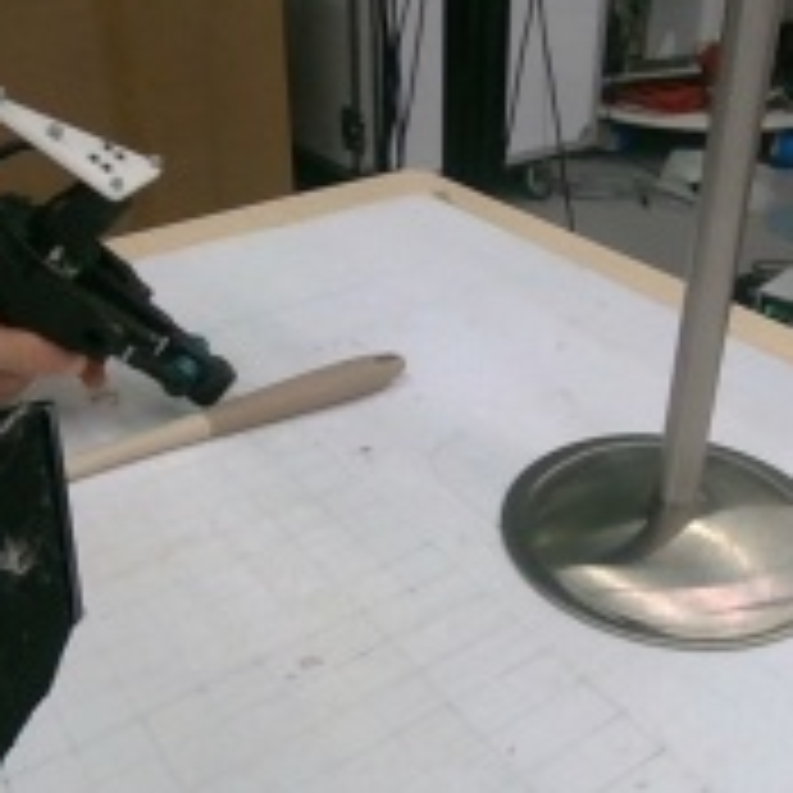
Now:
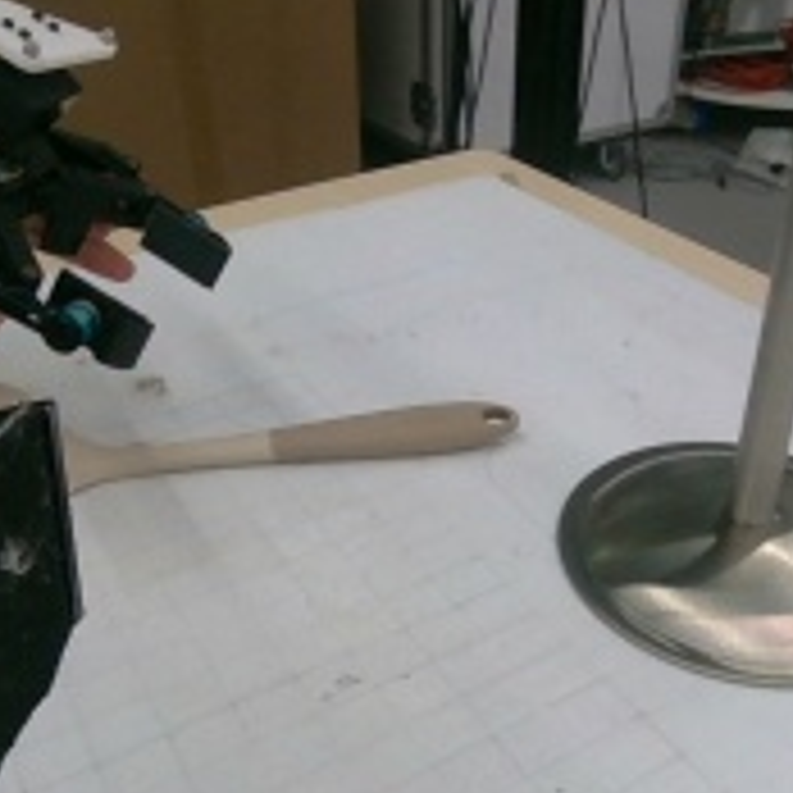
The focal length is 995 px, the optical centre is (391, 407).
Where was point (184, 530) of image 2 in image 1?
[145, 531]
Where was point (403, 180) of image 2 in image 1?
[340, 199]
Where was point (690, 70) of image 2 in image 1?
[611, 94]
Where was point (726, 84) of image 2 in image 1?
[646, 107]
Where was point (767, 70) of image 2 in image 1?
[684, 93]
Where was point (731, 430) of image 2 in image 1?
[658, 422]
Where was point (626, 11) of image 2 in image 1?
[548, 37]
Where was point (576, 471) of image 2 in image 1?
[516, 464]
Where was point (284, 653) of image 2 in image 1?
[248, 640]
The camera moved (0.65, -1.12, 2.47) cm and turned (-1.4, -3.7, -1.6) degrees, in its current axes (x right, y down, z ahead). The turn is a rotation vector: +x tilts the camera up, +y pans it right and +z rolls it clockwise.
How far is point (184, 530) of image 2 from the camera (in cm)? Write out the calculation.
Same point in image 1: (145, 531)
Lens distortion: small
With the camera's turn undone = (145, 531) rotated by (1.4, 3.7, 1.6) degrees = (210, 499)
Parallax in y = 499 - 530 = -31 px
Pixels from centre = 499 - 407 = 92 px
Depth = (focal length * move down - pixels from centre * move ahead) / parallax = (995 * (-1.12) - 92 * 2.47) / (-31) = (-1114.4 - 227.24) / (-31) = -1341.64 / (-31) = 43.3 cm
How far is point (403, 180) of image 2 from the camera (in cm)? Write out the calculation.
Same point in image 1: (340, 199)
Lens distortion: small
With the camera's turn undone = (340, 199) rotated by (1.4, 3.7, 1.6) degrees = (410, 173)
Parallax in x = 410 - 403 = 7 px, too small to triangulate
Depth: about 79.0 cm
